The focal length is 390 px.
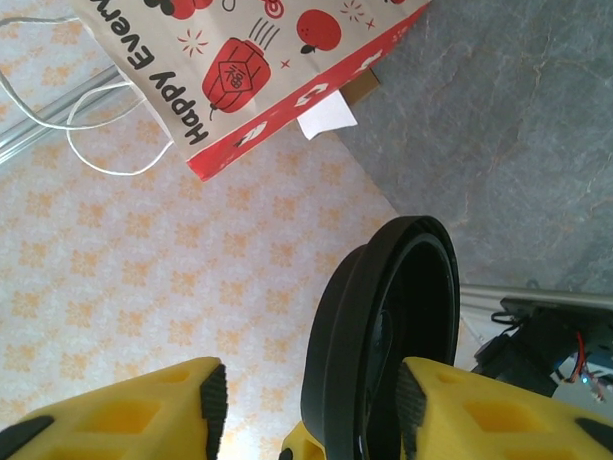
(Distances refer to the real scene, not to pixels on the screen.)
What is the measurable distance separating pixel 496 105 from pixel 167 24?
30.5 cm

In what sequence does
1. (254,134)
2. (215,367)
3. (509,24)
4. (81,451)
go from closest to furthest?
1. (81,451)
2. (215,367)
3. (509,24)
4. (254,134)

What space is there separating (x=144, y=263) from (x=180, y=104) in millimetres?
509

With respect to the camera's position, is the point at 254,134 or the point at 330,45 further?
the point at 254,134

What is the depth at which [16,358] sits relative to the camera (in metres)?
0.713

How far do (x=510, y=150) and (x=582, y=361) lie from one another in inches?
11.83

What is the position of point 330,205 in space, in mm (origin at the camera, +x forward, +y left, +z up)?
(814, -50, 51)

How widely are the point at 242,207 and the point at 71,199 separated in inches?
12.81

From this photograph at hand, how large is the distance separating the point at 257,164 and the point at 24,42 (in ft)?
1.373

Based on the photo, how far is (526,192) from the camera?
416 mm

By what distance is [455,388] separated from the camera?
2.84 inches

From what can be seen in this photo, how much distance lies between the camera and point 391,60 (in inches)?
18.10

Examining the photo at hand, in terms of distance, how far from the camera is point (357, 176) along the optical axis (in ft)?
2.717

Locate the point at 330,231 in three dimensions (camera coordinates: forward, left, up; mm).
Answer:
(809, -50, -3)

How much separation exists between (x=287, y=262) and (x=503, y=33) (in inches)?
22.17

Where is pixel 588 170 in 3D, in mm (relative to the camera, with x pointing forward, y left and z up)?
(334, -245, 52)

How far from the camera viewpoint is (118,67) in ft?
1.013

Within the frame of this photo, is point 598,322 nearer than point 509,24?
No

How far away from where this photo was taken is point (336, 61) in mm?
335

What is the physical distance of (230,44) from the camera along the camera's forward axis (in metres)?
0.317

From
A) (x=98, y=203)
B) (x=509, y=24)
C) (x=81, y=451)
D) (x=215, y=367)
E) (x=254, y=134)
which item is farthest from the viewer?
(x=98, y=203)

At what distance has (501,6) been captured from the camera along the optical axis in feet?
0.993

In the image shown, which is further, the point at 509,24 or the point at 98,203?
the point at 98,203
